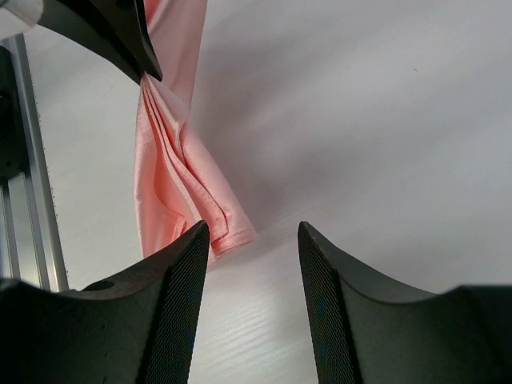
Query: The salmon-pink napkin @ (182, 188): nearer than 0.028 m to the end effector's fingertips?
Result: No
